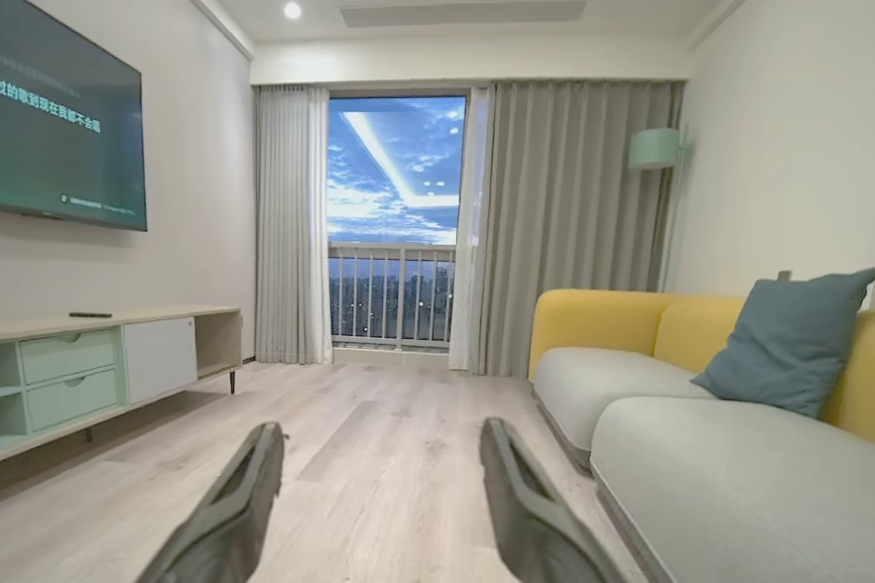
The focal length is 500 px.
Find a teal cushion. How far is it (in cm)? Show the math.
Pixel: (778, 365)
Endpoints: (745, 302), (846, 357)
Size in pixels = √((846 − 745)² + (357 − 302)²) = 115 px
True size ≈ 35.6 cm
Distance = focal length × true size / size in pixels = 500 × 35.6 / 115 = 154.8 cm
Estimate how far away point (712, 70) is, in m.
3.050
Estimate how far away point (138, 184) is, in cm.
222.4
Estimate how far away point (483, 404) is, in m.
2.765
